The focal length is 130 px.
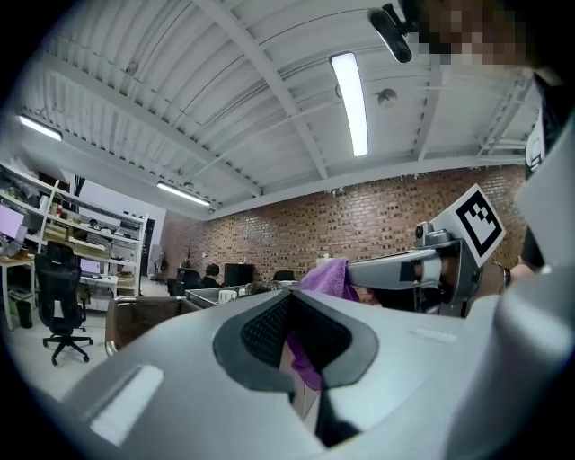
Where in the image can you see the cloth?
[330, 276]

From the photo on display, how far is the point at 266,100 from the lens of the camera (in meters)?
1.586

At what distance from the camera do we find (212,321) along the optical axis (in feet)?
0.184

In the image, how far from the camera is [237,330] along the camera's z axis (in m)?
0.054

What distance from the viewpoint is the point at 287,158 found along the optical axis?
271.4 cm

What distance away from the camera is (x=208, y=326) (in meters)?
0.052

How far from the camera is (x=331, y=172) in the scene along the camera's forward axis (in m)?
2.945

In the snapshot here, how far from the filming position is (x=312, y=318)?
7.9cm

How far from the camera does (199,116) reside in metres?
1.634
